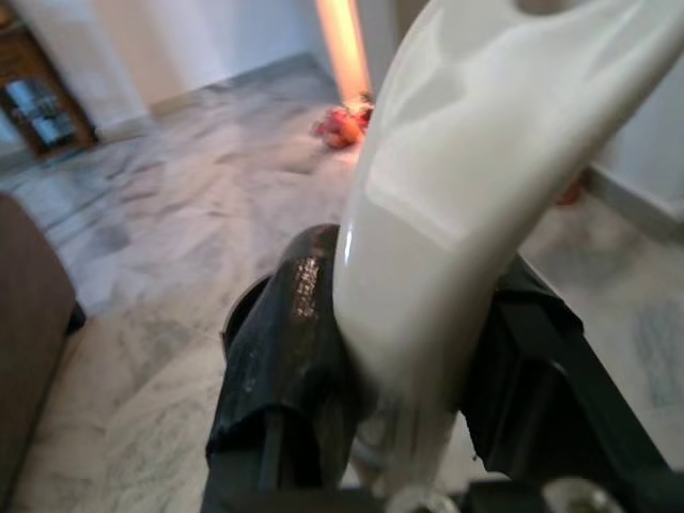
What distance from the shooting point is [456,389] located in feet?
0.229

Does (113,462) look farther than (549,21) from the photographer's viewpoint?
Yes

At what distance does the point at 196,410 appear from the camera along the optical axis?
0.980m

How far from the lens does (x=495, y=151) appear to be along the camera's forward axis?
7.4 cm

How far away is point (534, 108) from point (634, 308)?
1.041 meters

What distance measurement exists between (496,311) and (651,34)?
1.78 inches

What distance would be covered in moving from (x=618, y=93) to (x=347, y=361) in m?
0.058

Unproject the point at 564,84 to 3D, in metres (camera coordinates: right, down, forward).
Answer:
(0.034, -0.026, 0.066)

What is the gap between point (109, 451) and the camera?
0.957 meters

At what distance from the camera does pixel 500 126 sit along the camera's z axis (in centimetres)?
7.3

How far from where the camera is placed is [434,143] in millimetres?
80

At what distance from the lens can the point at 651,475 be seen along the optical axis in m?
0.071

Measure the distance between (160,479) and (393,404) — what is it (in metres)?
1.002

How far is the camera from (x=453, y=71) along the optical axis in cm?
7.7

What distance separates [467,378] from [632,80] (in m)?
0.053

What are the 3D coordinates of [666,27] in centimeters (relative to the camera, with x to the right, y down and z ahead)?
(4.6, -3.2, 6.1)

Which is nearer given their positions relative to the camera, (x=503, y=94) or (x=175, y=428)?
(x=503, y=94)

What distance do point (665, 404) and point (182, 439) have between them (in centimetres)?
96.6

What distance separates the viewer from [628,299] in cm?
93.0

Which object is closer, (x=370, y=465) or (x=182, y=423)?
(x=370, y=465)

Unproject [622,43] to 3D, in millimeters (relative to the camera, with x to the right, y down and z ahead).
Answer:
(41, -30, 63)
